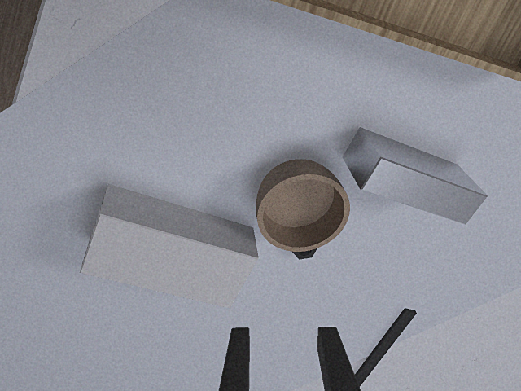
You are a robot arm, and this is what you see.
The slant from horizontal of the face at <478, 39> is 0°.
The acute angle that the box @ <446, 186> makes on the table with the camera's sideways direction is 24°.
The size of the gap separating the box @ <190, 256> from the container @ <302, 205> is 0.010 m.
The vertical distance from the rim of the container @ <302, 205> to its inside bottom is 0.020 m.
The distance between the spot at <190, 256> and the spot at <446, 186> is 0.160 m.
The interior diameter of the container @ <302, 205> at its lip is 0.052 m.
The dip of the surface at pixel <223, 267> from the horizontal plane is 0°.
